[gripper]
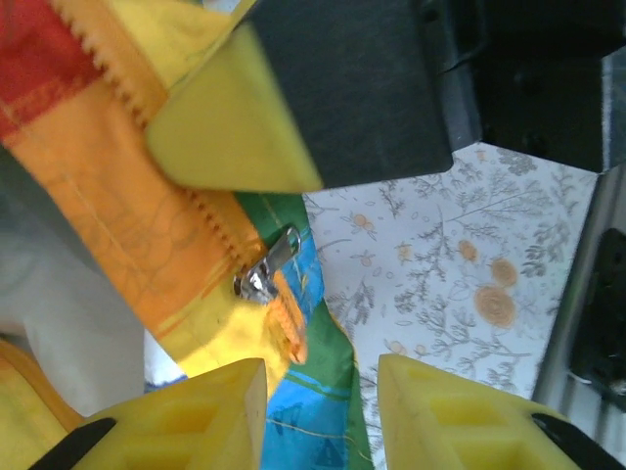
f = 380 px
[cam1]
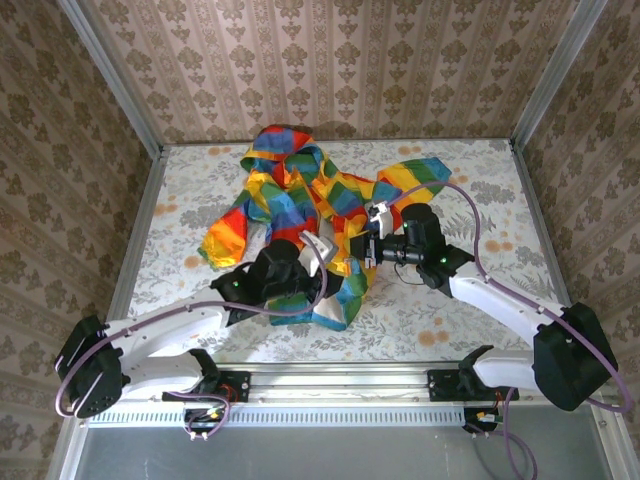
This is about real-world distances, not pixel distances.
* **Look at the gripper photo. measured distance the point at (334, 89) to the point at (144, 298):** 6.8 cm
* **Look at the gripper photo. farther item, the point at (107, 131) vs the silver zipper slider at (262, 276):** the silver zipper slider at (262, 276)
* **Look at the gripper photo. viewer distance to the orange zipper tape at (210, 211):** 10.0 cm
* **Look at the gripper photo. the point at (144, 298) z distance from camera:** 9.6 cm
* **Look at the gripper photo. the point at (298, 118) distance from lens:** 7.4 cm
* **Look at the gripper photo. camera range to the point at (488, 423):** 6.6 cm
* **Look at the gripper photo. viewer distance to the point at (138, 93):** 8.3 cm
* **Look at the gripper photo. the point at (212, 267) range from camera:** 10.6 cm
